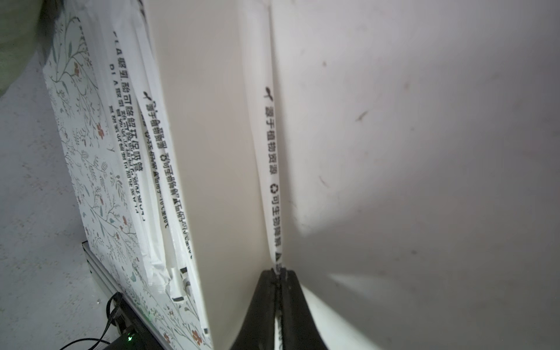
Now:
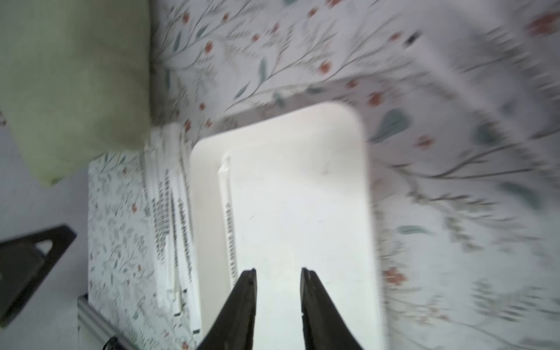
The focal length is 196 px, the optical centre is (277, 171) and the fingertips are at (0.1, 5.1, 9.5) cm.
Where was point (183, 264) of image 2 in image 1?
[175, 225]
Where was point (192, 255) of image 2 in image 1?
[185, 215]
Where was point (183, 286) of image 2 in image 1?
[180, 262]
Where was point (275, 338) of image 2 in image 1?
out of view
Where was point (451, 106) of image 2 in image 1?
out of view
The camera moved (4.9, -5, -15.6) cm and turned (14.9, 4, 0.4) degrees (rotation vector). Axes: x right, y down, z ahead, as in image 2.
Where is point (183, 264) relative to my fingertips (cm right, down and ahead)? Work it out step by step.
In image 1: (175, 225)
Lens distortion: small
Without the rotation = (175, 225) rotated by (-14.9, -4, -0.4) degrees = (144, 290)
Disparity in x = 144 - 183 = -39 px
Pixels from centre = 144 - 277 = -133 px
Depth = (focal length * move right - pixels from centre * move ahead) / disparity = (196 * 4.9 - (-133) * (-15.6)) / (-39) = (960.4 - 2074.8) / (-39) = -1114.4 / (-39) = 28.6 cm
Right of the camera: about -13.7 cm
Down from the camera: about 12.6 cm
Offset = (right, down, depth) - fingertips = (-13.7, 12.6, 28.6) - (0.1, 5.1, 9.5) = (-13.8, 7.5, 19.1) cm
Would closing now pinch that exact spot? no
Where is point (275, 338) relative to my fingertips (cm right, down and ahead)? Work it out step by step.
In image 1: out of view, so can't triangulate
Estimated depth: about 21.5 cm
Right of the camera: about -0.2 cm
Down from the camera: about 17.1 cm
Offset = (right, down, depth) - fingertips = (-0.2, 17.1, 21.5) - (0.1, 5.1, 9.5) = (-0.3, 12.0, 12.0) cm
Would closing now pinch that exact spot? no
